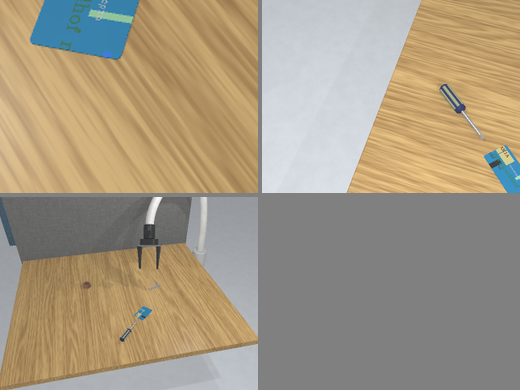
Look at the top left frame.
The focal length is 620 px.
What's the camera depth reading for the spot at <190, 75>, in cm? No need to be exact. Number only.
33
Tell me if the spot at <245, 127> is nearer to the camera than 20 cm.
Nope.
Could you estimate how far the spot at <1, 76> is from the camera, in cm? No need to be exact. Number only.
34
